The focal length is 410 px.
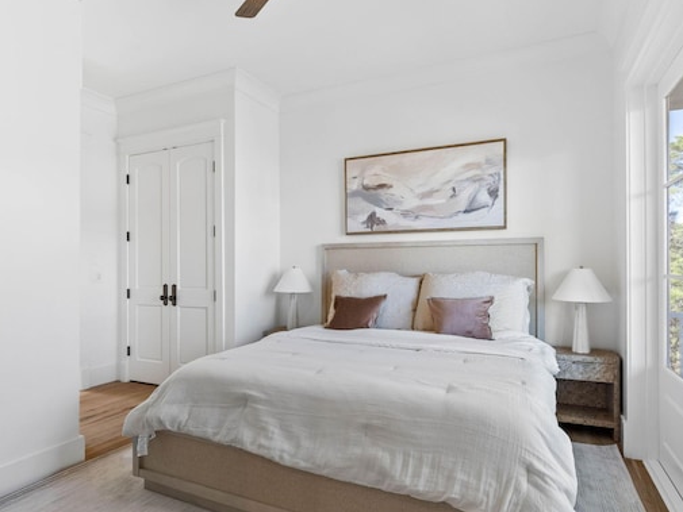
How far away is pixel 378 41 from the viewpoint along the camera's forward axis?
3111 millimetres

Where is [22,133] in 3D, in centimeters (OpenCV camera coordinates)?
(-166, -64, 224)

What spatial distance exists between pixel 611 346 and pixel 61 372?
3552mm

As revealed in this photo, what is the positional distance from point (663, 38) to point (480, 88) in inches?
58.0

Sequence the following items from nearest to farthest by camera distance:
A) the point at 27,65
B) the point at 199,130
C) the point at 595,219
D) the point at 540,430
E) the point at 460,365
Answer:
1. the point at 540,430
2. the point at 460,365
3. the point at 27,65
4. the point at 595,219
5. the point at 199,130

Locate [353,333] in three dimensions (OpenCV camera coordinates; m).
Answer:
(0.09, 0.54, 2.85)

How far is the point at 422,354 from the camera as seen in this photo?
2190 mm

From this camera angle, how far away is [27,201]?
225 cm

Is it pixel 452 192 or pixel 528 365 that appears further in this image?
pixel 452 192

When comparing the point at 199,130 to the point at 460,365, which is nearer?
the point at 460,365

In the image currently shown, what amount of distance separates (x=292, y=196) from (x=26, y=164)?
7.17 feet

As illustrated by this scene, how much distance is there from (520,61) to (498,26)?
0.44 meters

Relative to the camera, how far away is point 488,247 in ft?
10.6

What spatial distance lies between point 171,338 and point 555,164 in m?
3.64

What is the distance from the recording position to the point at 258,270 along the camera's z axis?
384 centimetres

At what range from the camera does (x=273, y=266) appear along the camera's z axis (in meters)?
4.04

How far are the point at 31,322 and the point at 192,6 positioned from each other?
214 cm

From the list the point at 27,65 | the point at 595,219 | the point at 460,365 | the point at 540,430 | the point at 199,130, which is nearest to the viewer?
the point at 540,430

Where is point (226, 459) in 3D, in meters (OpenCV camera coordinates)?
(-0.52, 0.93, 1.84)

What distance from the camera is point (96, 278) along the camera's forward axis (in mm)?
4039

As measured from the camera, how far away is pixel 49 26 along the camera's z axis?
2.38 meters

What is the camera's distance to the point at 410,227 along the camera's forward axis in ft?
11.5

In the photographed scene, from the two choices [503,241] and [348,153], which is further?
[348,153]
